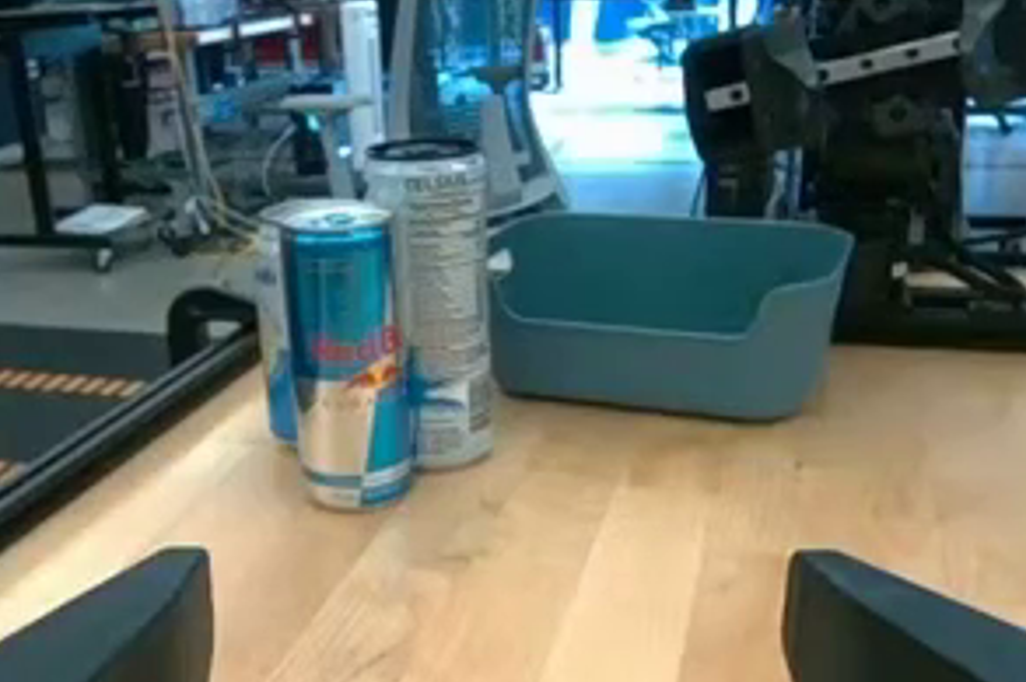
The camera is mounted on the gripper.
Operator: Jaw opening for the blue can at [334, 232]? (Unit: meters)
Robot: Approx. 0.056 meters.
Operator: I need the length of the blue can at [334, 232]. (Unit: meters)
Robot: Approx. 0.150 meters.
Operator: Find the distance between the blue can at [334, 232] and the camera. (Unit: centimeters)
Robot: Approx. 52.5 centimeters.
